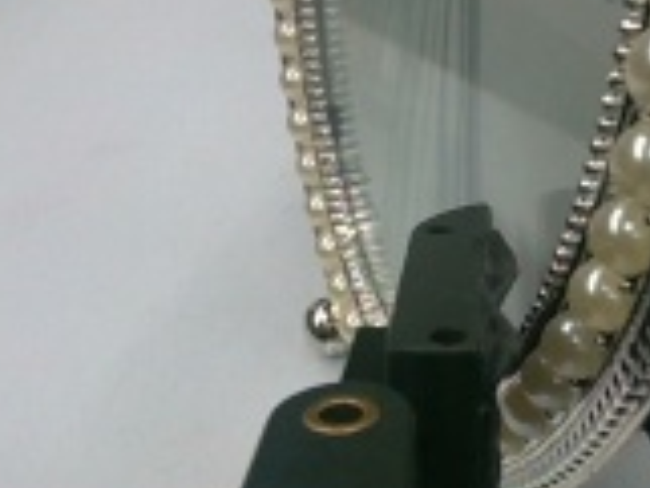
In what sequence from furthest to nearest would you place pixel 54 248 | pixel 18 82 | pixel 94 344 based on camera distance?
pixel 18 82
pixel 54 248
pixel 94 344

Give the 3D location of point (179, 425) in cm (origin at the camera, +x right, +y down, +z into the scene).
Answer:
(-2.9, 3.8, 18.9)

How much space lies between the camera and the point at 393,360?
83 mm

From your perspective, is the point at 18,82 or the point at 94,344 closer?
the point at 94,344

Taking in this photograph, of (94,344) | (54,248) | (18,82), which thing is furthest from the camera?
(18,82)

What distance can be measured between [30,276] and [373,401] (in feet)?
0.595

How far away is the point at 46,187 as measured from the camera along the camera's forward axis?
0.886 ft

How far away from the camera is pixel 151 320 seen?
21.4 centimetres

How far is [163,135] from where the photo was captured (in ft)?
0.883

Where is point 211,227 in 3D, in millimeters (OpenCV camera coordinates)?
(-27, -4, 231)

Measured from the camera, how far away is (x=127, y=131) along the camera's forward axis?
277 mm

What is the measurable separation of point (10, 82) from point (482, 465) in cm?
27.7

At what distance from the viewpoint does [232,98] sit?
271 mm

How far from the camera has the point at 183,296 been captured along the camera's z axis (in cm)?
21.6

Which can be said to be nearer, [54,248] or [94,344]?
[94,344]

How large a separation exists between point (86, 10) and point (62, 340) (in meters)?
0.163

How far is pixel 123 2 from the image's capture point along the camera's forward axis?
1.118 feet

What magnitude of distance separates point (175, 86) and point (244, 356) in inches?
4.66

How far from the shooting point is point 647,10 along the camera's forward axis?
0.072 m

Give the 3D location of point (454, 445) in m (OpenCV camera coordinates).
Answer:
(0.012, 0.019, 0.082)

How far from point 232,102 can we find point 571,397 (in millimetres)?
193

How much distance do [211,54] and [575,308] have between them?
0.223 meters
